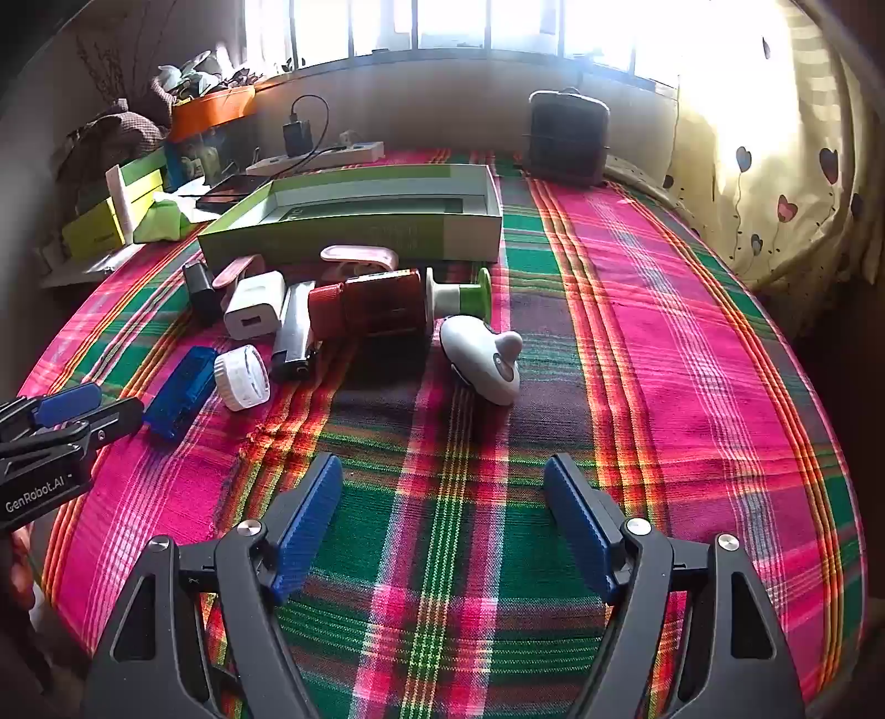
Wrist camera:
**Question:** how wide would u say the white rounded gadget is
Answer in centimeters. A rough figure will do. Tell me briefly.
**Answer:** 3 cm, roughly.

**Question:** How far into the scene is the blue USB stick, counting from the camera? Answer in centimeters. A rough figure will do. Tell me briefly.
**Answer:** Somewhere near 13 cm.

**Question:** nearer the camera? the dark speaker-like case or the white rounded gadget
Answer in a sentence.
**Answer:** I'd say the white rounded gadget.

